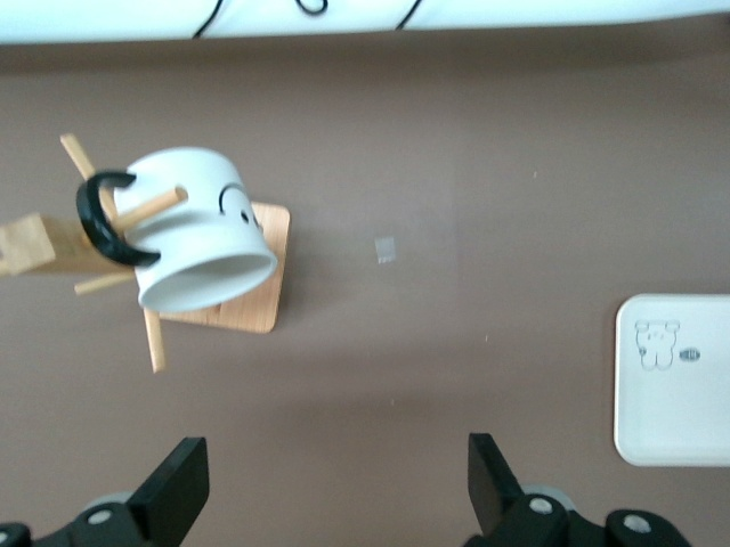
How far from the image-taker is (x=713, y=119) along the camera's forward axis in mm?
575

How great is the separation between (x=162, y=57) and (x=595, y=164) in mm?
580

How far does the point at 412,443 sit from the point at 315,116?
0.441 meters

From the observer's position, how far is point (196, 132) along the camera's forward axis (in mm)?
567

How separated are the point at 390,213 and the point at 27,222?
15.79 inches

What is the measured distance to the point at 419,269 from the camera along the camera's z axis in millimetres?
571

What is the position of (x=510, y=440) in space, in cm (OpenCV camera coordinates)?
(18.4, 21.1, 57.2)

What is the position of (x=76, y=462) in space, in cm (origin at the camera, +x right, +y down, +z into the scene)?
(-37.7, 23.7, 56.5)

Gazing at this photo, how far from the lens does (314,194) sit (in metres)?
0.569

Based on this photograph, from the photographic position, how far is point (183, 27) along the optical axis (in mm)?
575

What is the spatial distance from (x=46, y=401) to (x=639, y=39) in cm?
90.4

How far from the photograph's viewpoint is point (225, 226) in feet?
0.940

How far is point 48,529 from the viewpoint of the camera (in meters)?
0.565

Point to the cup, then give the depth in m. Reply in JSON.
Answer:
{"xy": [200, 239], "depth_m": 0.276}

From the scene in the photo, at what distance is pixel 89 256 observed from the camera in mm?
262
